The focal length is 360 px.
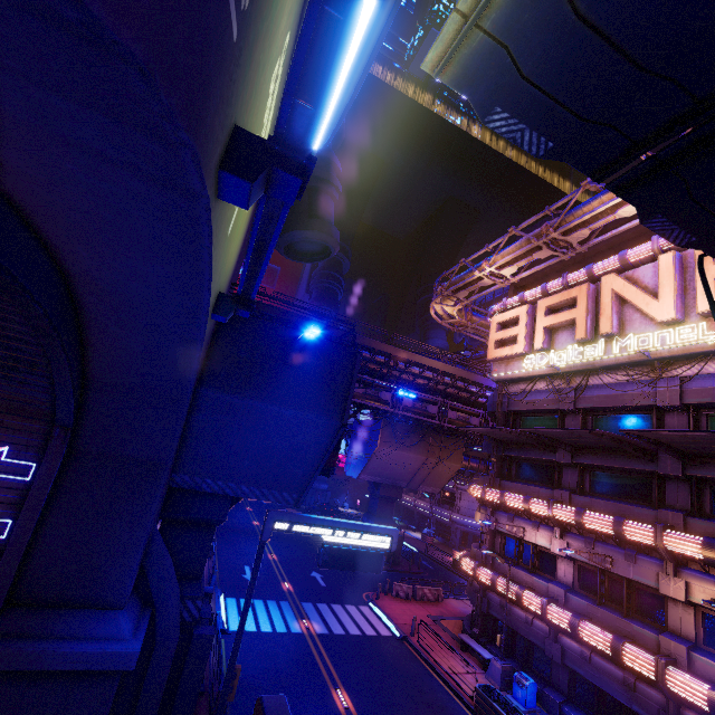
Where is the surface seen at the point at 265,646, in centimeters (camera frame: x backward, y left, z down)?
(-1777, 458, 1435)

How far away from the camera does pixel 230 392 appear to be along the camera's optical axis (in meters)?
11.3

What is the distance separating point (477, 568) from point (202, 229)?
2493 cm

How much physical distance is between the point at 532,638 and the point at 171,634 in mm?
17836

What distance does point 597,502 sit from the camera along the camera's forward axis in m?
17.7

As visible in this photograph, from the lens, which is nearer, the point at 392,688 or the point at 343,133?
the point at 343,133

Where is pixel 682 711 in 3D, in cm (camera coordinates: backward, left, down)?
(-1301, -1181, 1287)

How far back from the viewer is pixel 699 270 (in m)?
8.35

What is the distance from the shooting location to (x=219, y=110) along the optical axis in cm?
273

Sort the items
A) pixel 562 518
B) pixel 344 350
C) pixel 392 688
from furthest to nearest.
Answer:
1. pixel 562 518
2. pixel 392 688
3. pixel 344 350

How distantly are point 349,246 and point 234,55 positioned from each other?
235 feet

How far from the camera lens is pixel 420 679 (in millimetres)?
17766

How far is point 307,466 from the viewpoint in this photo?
44.4 feet

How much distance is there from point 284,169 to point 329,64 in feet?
3.24

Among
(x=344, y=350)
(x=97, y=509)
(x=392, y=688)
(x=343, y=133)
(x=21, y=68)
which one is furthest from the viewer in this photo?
(x=392, y=688)

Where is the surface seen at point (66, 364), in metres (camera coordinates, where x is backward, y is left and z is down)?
(-8.02, 6.53, 0.16)

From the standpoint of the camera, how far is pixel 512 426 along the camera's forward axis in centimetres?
2470

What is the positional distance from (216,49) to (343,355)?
1098 centimetres

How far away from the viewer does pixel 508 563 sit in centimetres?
1975

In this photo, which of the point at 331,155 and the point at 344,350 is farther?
the point at 331,155

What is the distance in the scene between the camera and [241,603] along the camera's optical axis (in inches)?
850

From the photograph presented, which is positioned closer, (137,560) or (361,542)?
(137,560)

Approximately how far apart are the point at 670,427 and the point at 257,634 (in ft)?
74.2
